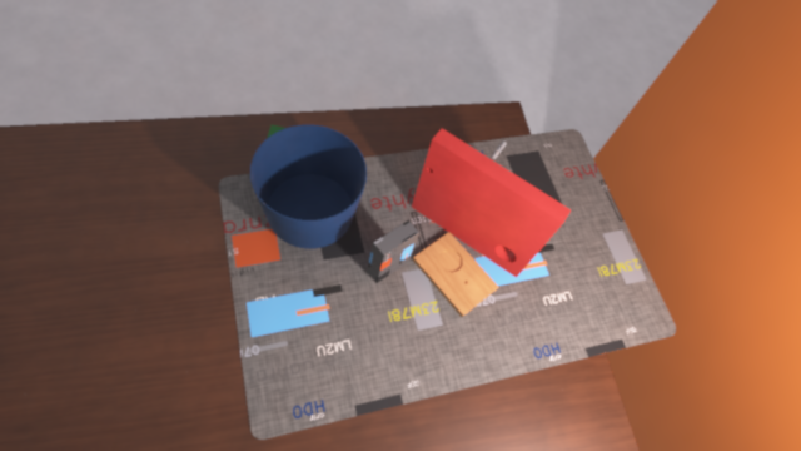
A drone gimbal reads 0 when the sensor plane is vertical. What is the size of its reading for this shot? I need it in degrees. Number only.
61

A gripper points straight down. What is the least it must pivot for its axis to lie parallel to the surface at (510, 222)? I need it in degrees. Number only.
0

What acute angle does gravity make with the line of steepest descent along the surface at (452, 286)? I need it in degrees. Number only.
90

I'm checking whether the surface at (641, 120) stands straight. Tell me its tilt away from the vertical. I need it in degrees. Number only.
0

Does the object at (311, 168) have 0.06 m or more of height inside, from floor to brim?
yes

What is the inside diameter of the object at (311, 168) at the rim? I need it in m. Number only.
0.17

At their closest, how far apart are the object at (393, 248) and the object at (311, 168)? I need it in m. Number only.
0.06

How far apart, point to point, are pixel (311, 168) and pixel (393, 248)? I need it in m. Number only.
0.25

